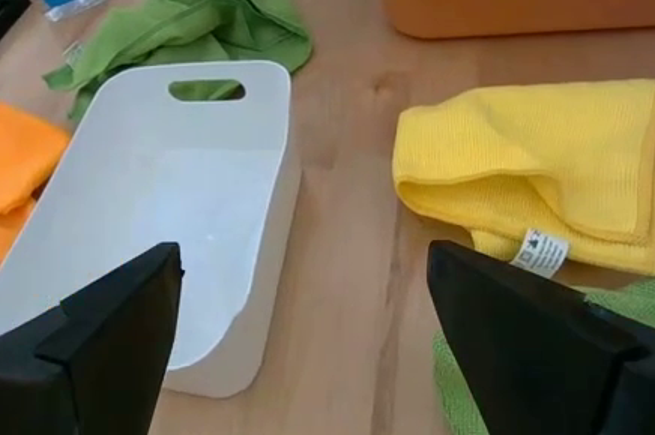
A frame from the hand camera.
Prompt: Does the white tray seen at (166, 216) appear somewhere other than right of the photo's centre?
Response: yes

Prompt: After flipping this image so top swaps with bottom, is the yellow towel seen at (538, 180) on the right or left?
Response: right

